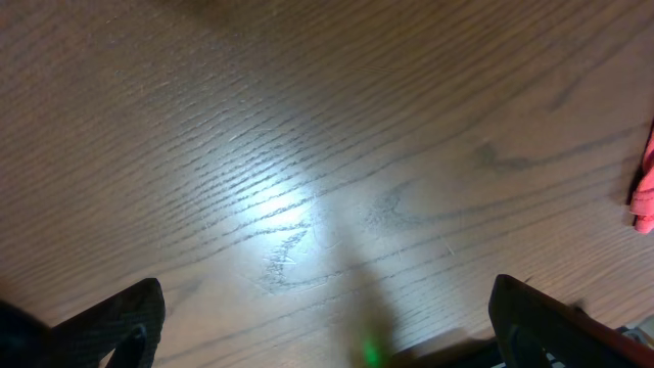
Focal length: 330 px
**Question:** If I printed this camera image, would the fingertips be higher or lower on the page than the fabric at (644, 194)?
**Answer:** lower

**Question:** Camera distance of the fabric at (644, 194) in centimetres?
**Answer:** approximately 23.9 centimeters

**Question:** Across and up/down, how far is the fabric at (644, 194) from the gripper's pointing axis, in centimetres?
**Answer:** 23.1 centimeters right and 3.6 centimeters down

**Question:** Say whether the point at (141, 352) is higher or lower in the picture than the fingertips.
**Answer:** lower

